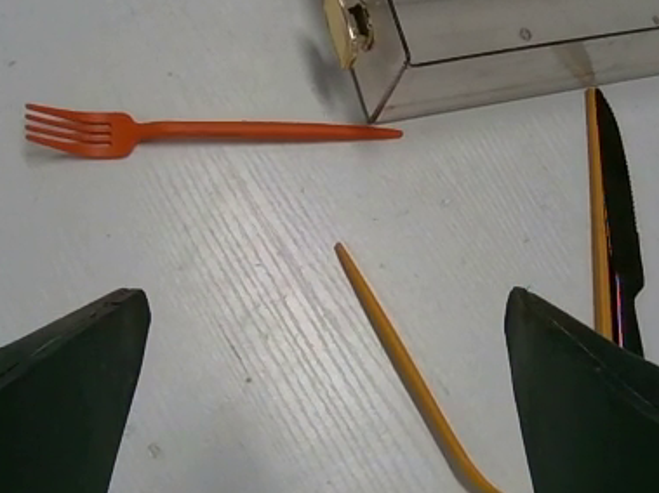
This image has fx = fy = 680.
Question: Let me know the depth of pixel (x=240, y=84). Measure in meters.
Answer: about 0.342 meters

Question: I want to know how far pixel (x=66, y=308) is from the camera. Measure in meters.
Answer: about 0.295 meters

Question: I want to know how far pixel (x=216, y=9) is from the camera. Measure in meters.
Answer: about 0.351 meters

